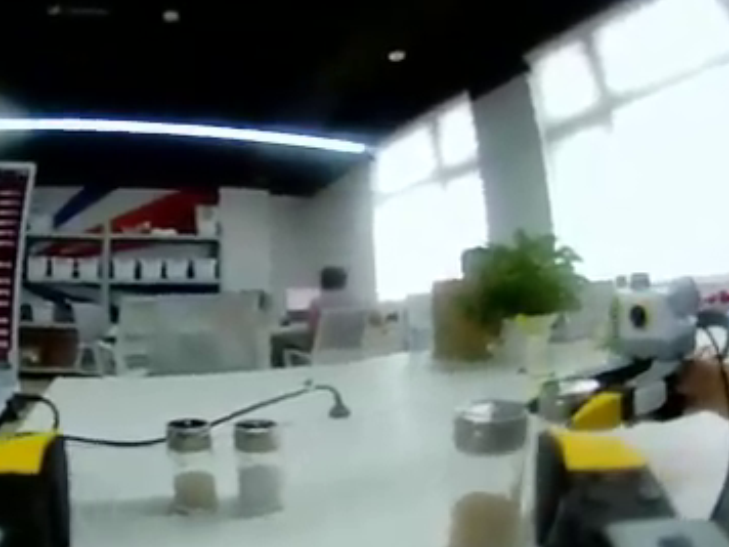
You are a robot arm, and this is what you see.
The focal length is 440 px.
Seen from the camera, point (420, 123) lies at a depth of 405.1 cm.
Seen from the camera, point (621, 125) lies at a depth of 225.4 cm.
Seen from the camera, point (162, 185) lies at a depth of 498.3 cm.
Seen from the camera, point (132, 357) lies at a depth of 227.6 cm.
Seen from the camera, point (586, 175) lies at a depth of 253.3 cm.
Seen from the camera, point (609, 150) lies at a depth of 235.9 cm.
